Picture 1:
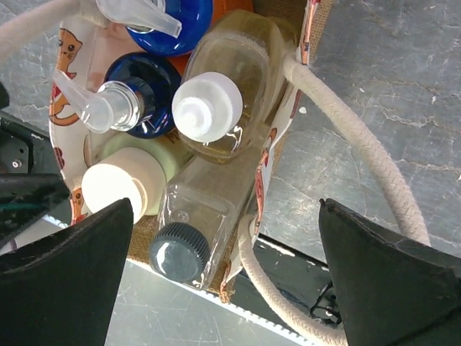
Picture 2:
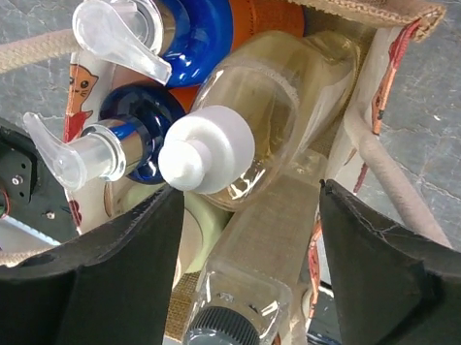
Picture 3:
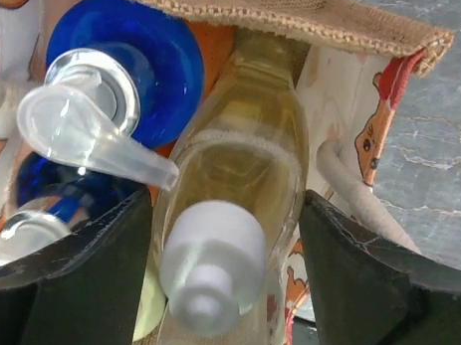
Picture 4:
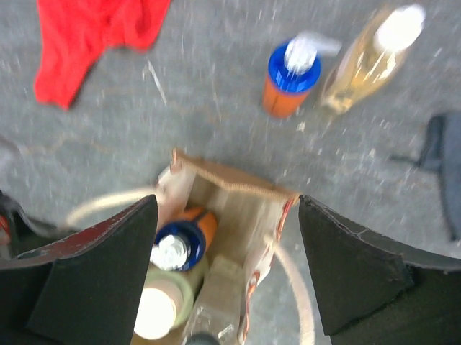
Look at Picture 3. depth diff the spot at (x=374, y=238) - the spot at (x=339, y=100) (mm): -59
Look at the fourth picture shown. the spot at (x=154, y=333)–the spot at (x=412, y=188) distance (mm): 391
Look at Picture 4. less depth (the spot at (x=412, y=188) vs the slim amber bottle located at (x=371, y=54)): slim amber bottle located at (x=371, y=54)
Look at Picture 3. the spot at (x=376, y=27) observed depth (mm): 117
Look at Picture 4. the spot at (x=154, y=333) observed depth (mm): 269
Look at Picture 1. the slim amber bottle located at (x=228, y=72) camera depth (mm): 168
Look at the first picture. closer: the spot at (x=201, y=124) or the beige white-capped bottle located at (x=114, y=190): spot at (x=201, y=124)
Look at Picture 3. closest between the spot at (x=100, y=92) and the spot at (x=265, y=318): spot at (x=100, y=92)
